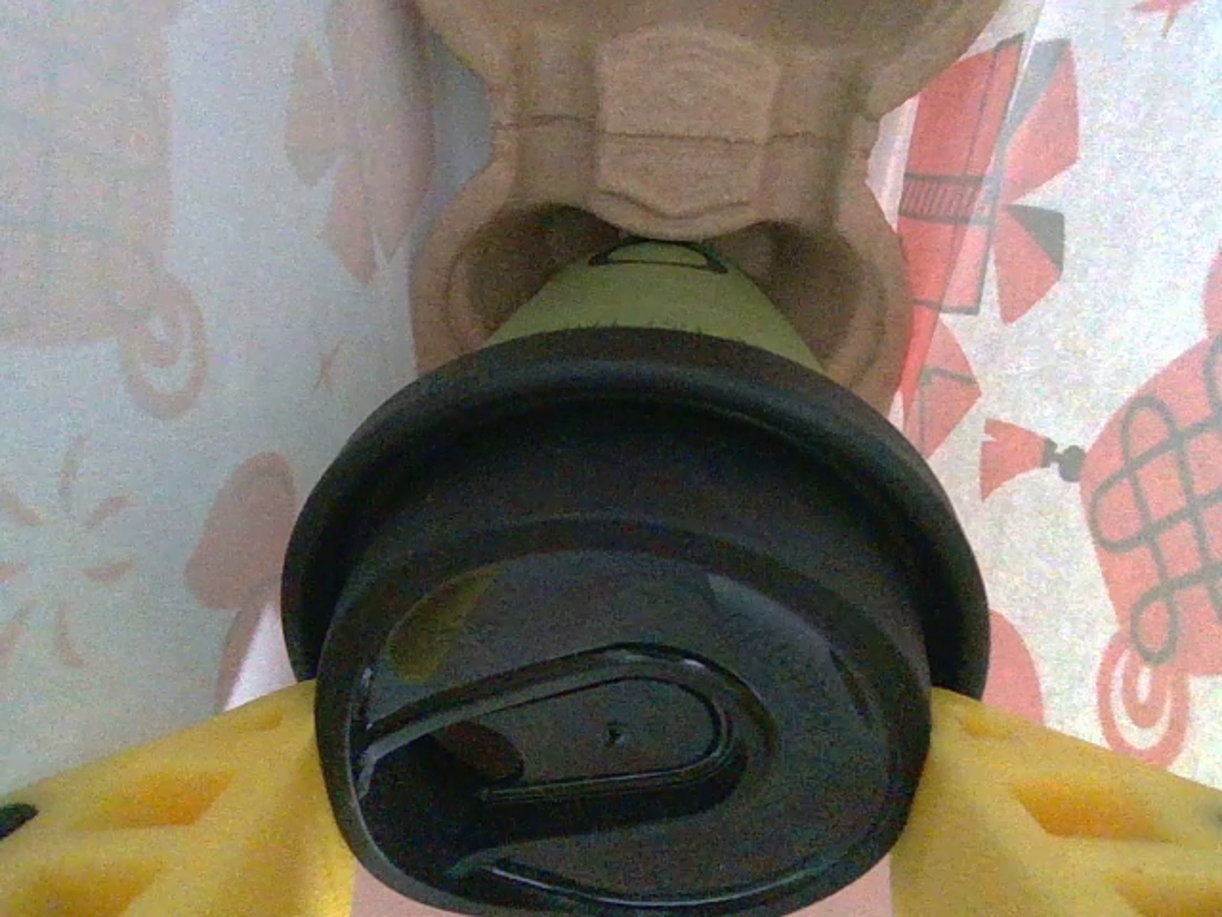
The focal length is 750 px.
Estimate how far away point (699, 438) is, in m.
0.070
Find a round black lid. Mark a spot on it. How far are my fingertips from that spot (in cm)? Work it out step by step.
Where the fingertips would meet: at (621, 730), depth: about 9.3 cm
Round black lid: at (634, 597), depth: about 6.7 cm
Forward = object depth - fingertip depth = 6.7 - 9.3 = -2.6 cm
Right of the fingertips: about 0.1 cm
Down from the fingertips: about -2.2 cm
Distance = sqrt(forward^2 + right^2 + down^2) = sqrt((-2.6)^2 + 0.1^2 + (-2.2)^2) = 3.4 cm
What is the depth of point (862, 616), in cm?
6.4
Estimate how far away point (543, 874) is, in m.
0.088
